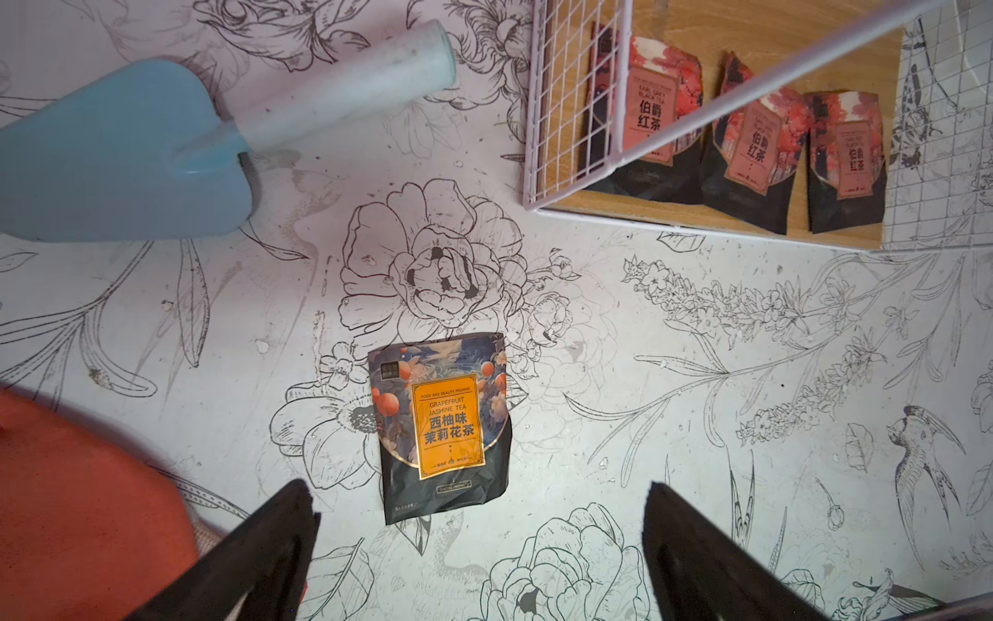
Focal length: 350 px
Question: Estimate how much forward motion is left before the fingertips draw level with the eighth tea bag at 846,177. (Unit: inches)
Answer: 7.7

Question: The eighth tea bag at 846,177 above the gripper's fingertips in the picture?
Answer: yes

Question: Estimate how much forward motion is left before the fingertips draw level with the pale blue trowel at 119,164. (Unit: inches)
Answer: 3.9

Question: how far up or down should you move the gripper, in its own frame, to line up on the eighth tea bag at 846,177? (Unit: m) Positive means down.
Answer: -0.052

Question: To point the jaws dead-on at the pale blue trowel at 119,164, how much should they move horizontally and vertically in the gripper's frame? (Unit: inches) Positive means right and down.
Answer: -6.2, -2.8

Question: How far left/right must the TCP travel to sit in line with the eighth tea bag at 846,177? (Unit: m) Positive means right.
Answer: 0.261

